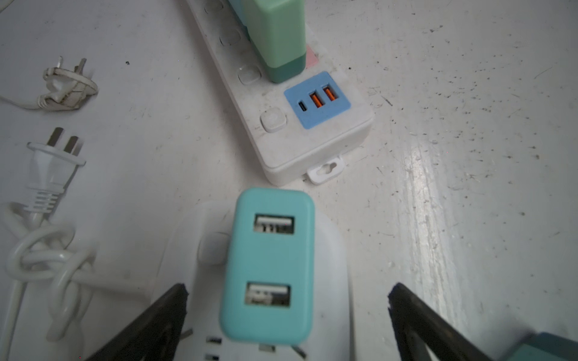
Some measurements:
Operator: Relative to the blue socket block at pixel x=312, y=114, which way is the plug at pixel x=55, y=163 in the photo: right or left?
Robot: left
Operator: Is the blue socket block at pixel x=312, y=114 less broad than 7 centimetres? Reply YES or NO.
Robot: YES
